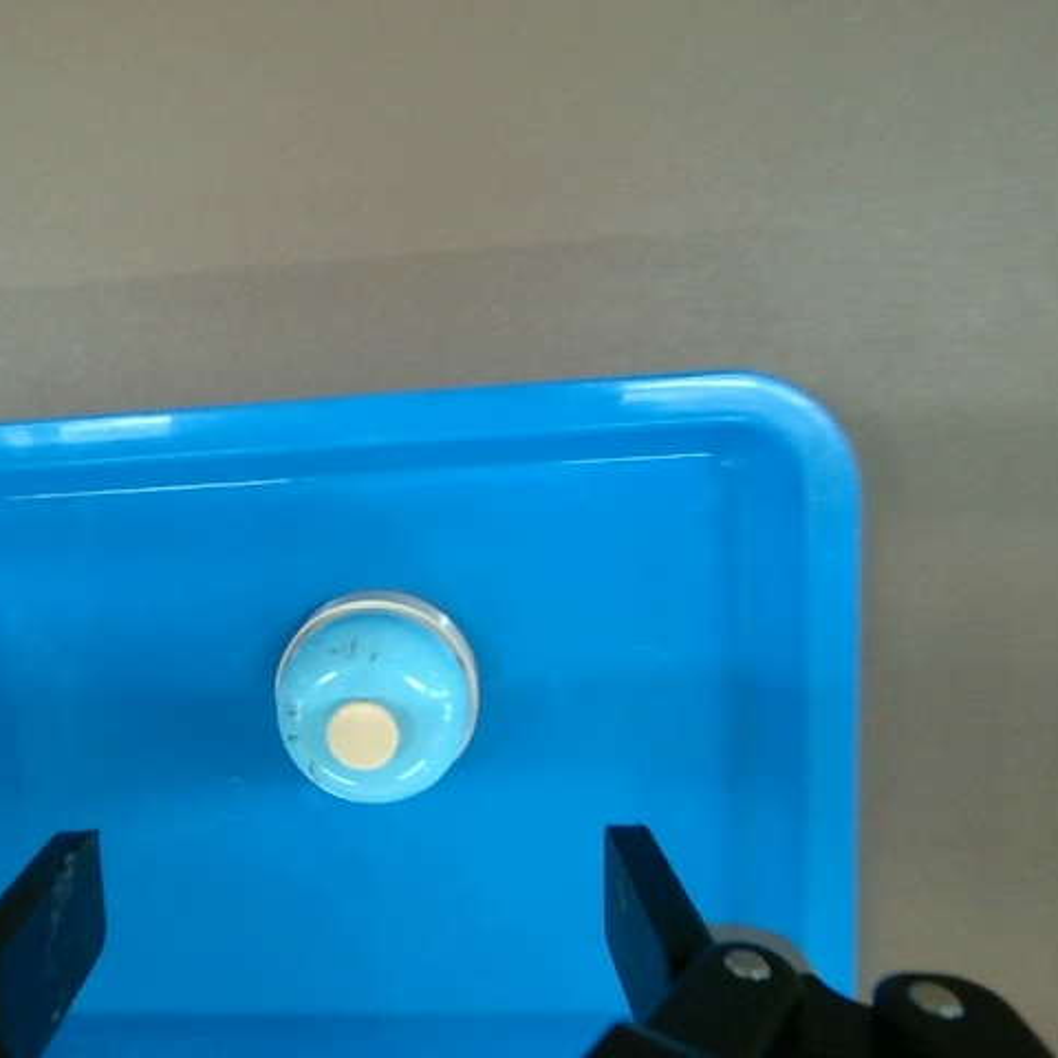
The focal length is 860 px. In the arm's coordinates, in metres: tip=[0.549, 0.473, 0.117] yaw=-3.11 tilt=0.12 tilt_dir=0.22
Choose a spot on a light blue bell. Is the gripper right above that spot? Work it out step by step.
Light blue bell: at (375, 697)
Spot straight below the gripper: (399, 707)
Error right in the image ≈ -0.007 m
Error up in the image ≈ 0.003 m
Image right, in the arm's axes = (cos(yaw), sin(yaw)) = (cos(-3.11), sin(-3.11)) = (-1.000, -0.032)
Image up, in the arm's axes = (-sin(yaw), cos(yaw)) = (0.032, -1.000)
Move = error right · image right + error up · image up = -0.007 · (-1.000, -0.032) + 0.003 · (0.032, -1.000) = (0.007, -0.003) m
Target = tip + move = (0.549, 0.473) + (0.007, -0.003) = (0.556, 0.470) m
Distance to move = √(0.007² + (-0.003)²) = 0.008 m
Lined up (within 0.02 m)? 0.008 < 0.02, so yes
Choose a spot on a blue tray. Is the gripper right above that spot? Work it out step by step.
Blue tray: at (296, 422)
Spot straight below the gripper: (399, 707)
Error right in the image ≈ -0.028 m
Error up in the image ≈ 0.080 m
Image right, in the arm's axes = (cos(yaw), sin(yaw)) = (cos(-3.11), sin(-3.11)) = (-1.000, -0.032)
Image up, in the arm's axes = (-sin(yaw), cos(yaw)) = (0.032, -1.000)
Move = error right · image right + error up · image up = -0.028 · (-1.000, -0.032) + 0.080 · (0.032, -1.000) = (0.031, -0.079) m
Target = tip + move = (0.549, 0.473) + (0.031, -0.079) = (0.580, 0.394) m
Distance to move = √(0.031² + (-0.079)²) = 0.085 m
Lined up (within 0.02 m)? 0.085 ≥ 0.02, so no
